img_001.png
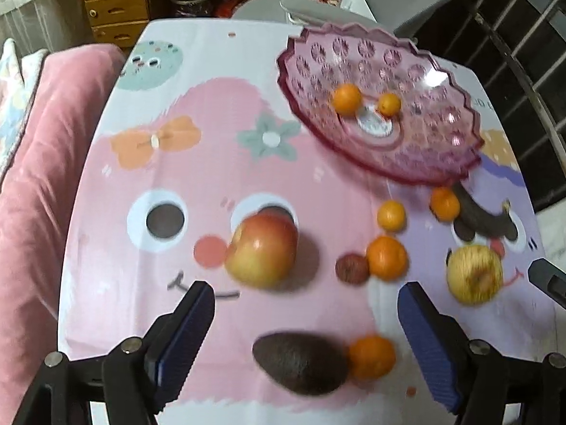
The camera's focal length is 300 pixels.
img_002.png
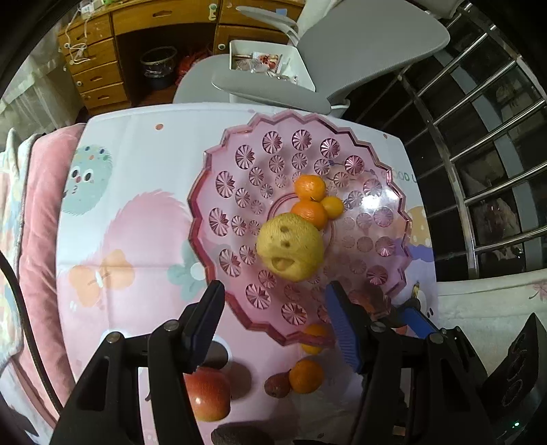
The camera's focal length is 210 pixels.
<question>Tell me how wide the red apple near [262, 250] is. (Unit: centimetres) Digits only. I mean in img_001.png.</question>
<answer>5.5</answer>
